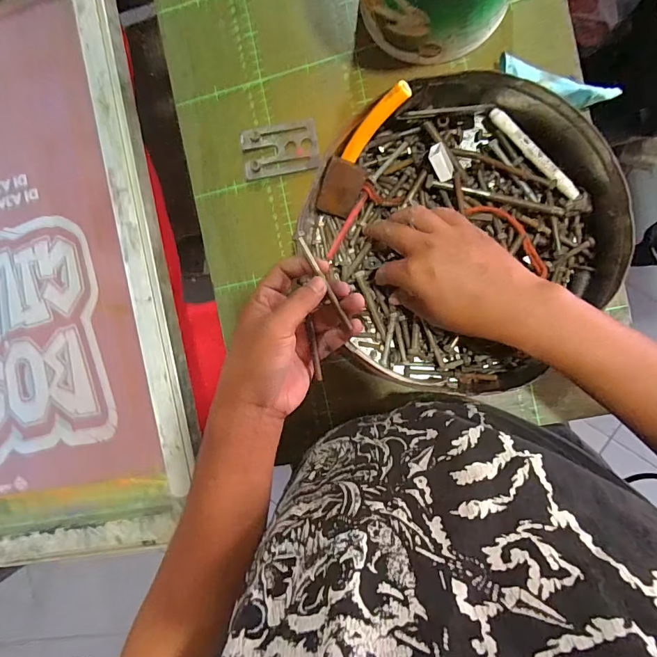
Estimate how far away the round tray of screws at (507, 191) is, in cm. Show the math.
Endpoints: (295, 231), (634, 231)
Actual size ≈ 31.1 cm
Apparent size = 634 − 295 = 339 px
Focal length ≈ 410 px
Depth = focal length × actual size / apparent size = 410 × 31.1 / 339 = 37.6 cm
